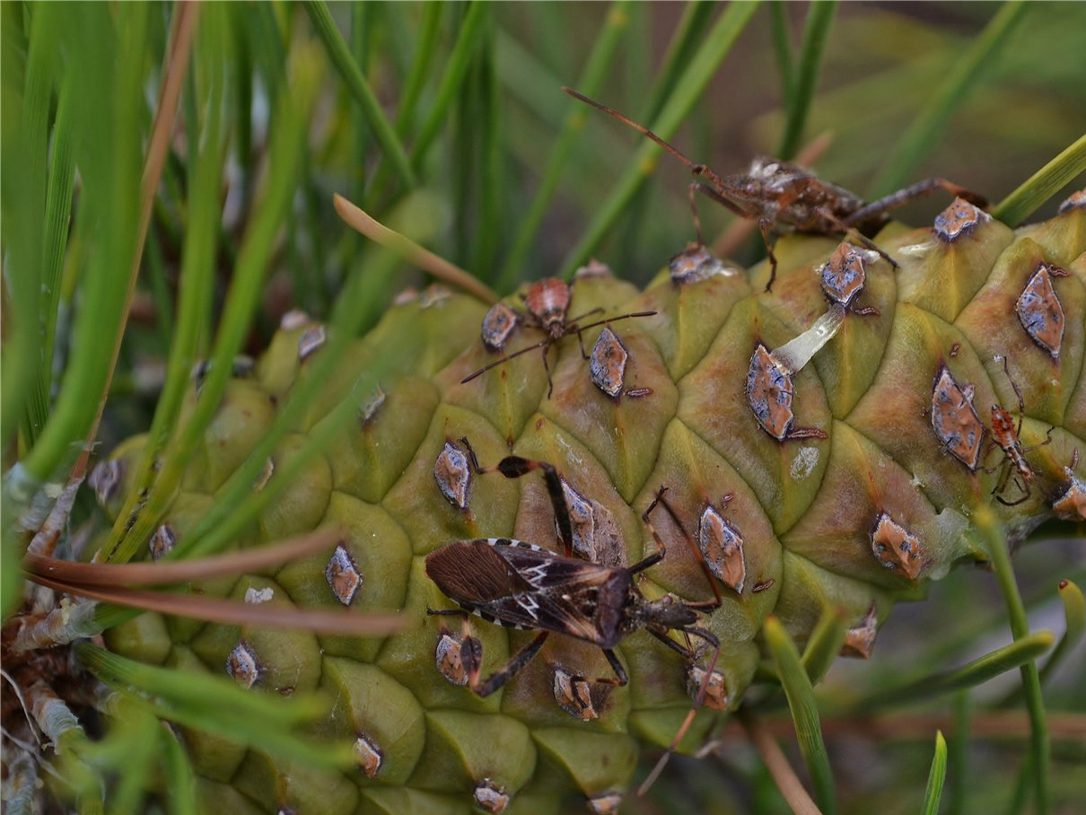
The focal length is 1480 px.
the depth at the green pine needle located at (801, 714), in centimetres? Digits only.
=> 8.6
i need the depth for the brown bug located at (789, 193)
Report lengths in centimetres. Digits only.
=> 10.3
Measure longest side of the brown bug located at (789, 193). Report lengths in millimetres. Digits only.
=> 30
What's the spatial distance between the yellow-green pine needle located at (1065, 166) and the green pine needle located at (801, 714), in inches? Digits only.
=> 1.5
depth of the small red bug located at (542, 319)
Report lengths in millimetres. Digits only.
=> 97
